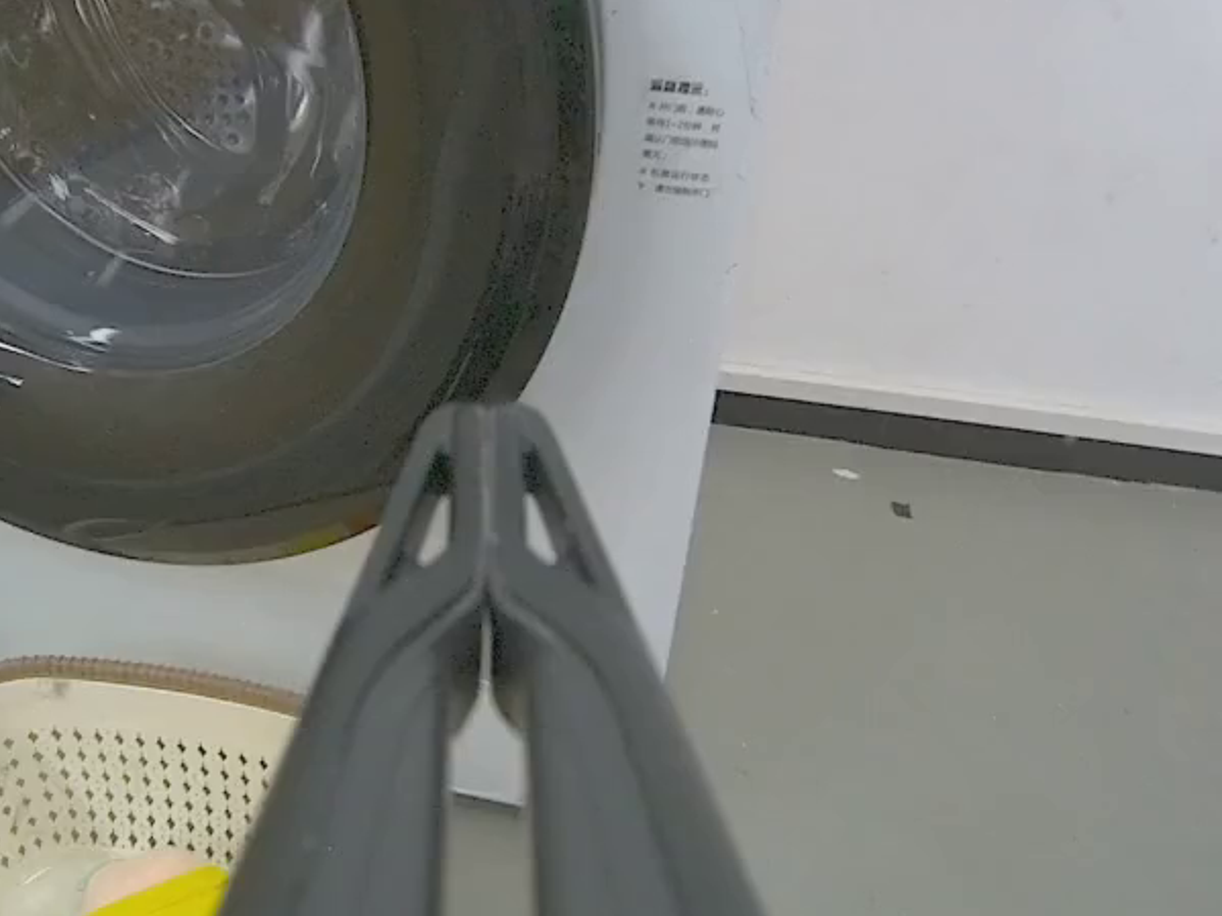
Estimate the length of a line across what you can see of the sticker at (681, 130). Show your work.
Physical span ≈ 4.5 cm
Opposite edges: (674, 196), (688, 80)
Apparent span = √((688 − 674)² + (196 − 80)²) = 117 px
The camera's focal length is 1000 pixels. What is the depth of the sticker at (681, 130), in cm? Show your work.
Depth = focal length × physical span ÷ apparent span = 1000 × 4.5 ÷ 117 = 38.5 cm
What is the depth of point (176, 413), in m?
0.492
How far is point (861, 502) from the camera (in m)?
0.945
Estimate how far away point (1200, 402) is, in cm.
90.7
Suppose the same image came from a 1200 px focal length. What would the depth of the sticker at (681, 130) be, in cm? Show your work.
Depth = focal length × physical span ÷ apparent span = 1200 × 4.5 ÷ 117 = 46.2 cm
